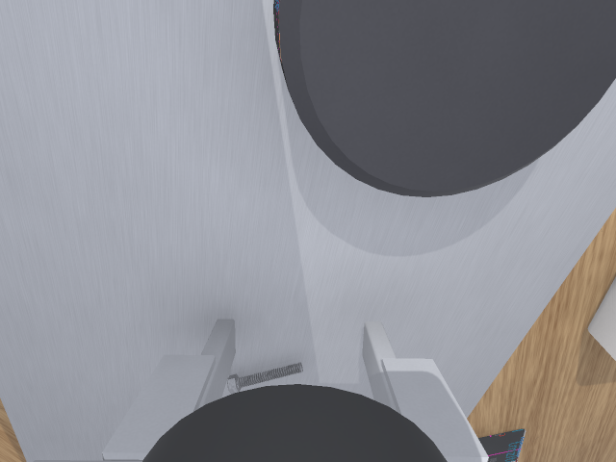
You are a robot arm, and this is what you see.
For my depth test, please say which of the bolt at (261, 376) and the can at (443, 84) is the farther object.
The bolt is further away.
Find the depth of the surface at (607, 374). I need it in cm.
Depth: 23.7 centimeters.
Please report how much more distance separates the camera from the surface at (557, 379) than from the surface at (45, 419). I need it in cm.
3.9 centimeters, approximately.
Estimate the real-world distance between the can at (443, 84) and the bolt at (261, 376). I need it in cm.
Close to 15.4 centimeters.
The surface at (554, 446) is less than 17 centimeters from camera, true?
Nope.
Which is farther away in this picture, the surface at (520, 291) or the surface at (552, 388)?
The surface at (552, 388) is more distant.
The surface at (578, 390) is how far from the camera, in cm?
I'd say 24.3 centimeters.
